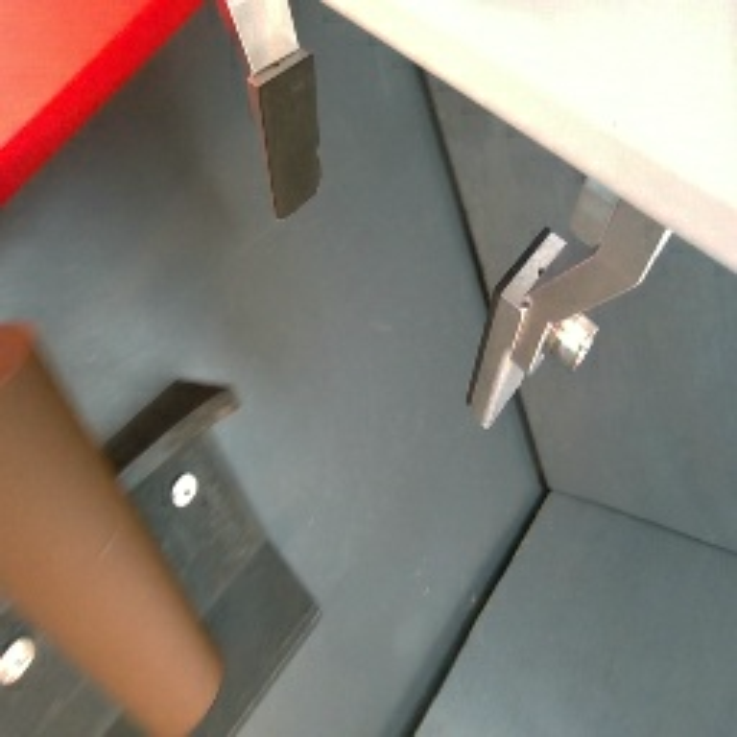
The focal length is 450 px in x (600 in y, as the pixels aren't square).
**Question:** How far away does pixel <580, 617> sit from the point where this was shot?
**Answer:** Approx. 33.3 centimetres

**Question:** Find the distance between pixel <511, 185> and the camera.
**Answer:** Approx. 30.7 centimetres

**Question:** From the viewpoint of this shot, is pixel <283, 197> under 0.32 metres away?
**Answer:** Yes

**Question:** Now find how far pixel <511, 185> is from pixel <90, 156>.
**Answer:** Approx. 24.9 centimetres

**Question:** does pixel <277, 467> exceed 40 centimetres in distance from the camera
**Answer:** No

